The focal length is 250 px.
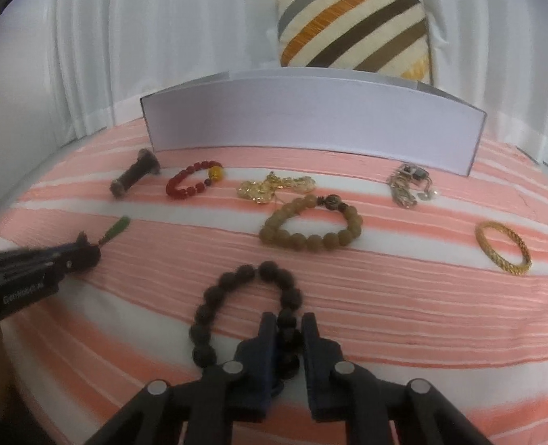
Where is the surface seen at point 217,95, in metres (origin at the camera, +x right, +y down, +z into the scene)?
(-0.076, -0.169, 0.293)

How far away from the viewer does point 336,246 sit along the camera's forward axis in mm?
166

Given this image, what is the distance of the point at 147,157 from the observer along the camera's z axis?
26.8 centimetres

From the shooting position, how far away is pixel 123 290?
146mm

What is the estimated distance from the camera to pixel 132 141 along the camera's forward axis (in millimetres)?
470

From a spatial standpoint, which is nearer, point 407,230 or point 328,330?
point 328,330

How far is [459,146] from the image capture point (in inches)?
9.50

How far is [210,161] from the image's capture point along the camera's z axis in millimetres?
285

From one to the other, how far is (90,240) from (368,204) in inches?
10.58

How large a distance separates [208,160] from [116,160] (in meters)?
0.221

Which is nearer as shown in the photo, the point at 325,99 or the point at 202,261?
the point at 202,261

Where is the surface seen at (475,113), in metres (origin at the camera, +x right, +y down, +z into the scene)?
(0.239, -0.145, 0.207)

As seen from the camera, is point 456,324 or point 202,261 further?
point 202,261

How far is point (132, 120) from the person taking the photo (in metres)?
0.708

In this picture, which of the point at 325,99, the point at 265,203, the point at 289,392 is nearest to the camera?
the point at 289,392

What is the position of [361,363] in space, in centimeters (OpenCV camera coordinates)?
(4.2, 6.7, 10.0)

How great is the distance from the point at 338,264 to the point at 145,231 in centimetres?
16.3

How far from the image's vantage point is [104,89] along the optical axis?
0.646m

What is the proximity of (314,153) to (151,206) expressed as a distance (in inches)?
7.87

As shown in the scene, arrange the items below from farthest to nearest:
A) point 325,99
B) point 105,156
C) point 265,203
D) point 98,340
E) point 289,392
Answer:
point 105,156, point 325,99, point 265,203, point 98,340, point 289,392

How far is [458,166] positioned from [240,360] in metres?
0.337

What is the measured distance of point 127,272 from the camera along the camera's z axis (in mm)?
161

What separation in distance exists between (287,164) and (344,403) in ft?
0.822
